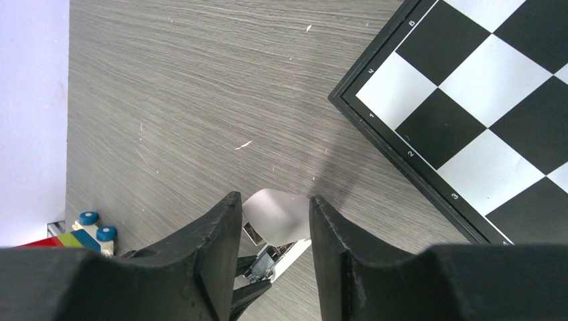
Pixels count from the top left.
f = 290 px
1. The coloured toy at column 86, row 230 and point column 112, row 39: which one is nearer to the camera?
point column 112, row 39
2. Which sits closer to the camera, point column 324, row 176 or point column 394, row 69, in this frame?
point column 394, row 69
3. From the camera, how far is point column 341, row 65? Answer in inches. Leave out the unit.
8.8
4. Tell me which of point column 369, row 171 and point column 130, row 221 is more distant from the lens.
point column 130, row 221
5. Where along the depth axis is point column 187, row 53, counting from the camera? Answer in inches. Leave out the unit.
12.7
